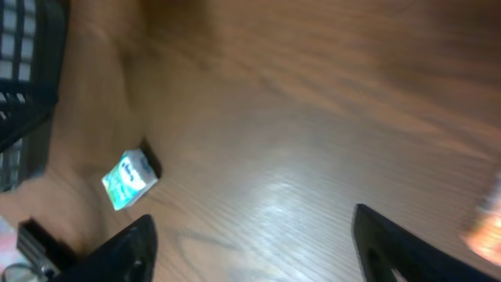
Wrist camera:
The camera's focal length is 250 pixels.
my fingertips and the green packet near (131, 178), less than 20 centimeters apart?
A: Yes B: No
B
